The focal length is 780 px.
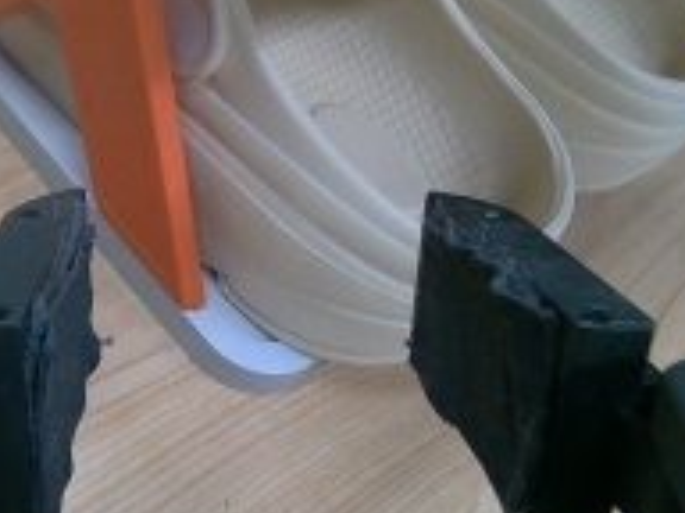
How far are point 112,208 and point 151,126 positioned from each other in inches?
1.36

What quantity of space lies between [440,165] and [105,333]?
0.331ft

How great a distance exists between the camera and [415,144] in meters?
0.22

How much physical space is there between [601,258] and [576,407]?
0.23 metres

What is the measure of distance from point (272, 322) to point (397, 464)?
0.05 m

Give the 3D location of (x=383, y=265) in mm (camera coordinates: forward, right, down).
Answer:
(179, 8, 2)

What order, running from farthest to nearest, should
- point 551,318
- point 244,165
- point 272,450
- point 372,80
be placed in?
point 372,80
point 272,450
point 244,165
point 551,318

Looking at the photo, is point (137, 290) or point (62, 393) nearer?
point (62, 393)

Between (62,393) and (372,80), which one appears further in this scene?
(372,80)

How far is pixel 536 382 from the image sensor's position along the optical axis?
0.08 metres

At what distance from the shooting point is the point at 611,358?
7.9 cm

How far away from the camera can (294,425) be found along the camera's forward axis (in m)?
0.21

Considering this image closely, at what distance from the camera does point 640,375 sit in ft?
0.26

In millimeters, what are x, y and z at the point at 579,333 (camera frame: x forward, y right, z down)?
(78, 21, 7)

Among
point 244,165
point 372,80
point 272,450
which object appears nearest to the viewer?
point 244,165

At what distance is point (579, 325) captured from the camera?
0.08 m

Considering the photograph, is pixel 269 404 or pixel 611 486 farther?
pixel 269 404

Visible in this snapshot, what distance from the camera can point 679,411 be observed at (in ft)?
0.24

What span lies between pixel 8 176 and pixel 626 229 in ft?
0.74

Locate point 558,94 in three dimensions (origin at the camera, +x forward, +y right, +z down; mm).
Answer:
(254, 63, -50)

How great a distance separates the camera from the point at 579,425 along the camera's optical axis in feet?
0.27

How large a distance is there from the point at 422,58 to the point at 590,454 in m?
0.16

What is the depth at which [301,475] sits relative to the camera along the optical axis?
0.20 m
